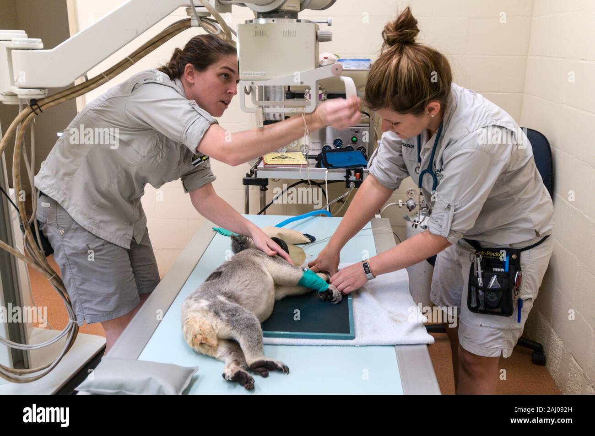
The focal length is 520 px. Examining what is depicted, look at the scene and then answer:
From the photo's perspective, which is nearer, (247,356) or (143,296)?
(247,356)

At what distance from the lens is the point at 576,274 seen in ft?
8.01

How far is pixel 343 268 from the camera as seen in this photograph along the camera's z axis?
184cm

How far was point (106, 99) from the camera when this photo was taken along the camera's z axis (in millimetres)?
1646

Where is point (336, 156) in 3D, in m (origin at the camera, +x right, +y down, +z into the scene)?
(0.23, -0.36, 3.04)

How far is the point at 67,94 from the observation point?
149 centimetres

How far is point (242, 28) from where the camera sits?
1.20 meters

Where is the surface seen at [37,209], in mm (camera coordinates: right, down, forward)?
(-861, -27, 1705)

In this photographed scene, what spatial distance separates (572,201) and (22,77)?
2.39m

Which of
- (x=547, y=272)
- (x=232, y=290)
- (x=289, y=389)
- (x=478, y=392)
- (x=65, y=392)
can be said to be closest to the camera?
(x=289, y=389)

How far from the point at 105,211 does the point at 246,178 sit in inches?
51.5

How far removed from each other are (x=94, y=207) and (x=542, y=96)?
255 centimetres

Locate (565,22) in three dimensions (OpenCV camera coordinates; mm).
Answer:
(1396, -1017, 2680)

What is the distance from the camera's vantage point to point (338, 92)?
3.20 m

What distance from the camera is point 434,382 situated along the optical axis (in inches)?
48.4

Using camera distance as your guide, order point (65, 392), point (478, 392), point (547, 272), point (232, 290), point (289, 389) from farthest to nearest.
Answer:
point (547, 272) > point (65, 392) > point (478, 392) > point (232, 290) > point (289, 389)

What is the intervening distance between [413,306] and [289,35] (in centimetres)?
89

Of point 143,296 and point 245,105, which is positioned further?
point 143,296

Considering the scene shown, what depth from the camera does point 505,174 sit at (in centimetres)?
158

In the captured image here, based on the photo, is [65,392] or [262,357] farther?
[65,392]

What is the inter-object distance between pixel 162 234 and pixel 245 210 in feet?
3.14

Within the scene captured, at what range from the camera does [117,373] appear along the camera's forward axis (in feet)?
3.83

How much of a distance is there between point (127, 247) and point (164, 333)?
0.47 meters
